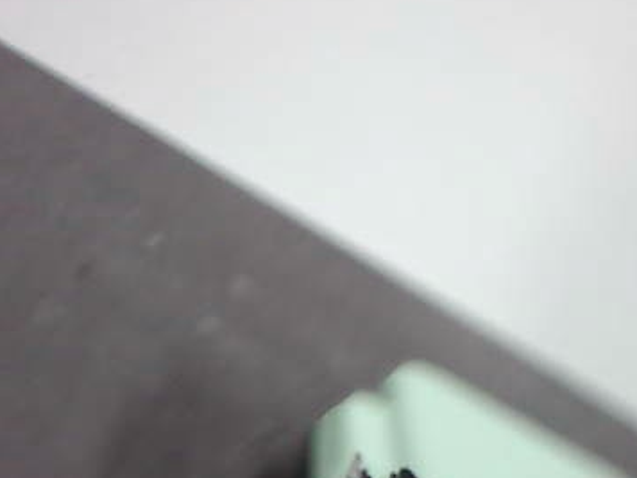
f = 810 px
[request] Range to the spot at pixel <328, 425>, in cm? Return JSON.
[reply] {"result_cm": 32.4}
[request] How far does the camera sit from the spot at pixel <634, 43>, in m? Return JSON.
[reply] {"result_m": 0.690}
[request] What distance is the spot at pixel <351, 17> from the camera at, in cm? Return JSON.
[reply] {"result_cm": 67.6}
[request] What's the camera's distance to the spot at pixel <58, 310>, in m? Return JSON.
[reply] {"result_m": 0.409}
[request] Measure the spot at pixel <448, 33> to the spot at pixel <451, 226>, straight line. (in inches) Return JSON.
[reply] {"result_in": 6.8}
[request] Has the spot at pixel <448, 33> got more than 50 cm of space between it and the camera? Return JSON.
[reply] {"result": true}
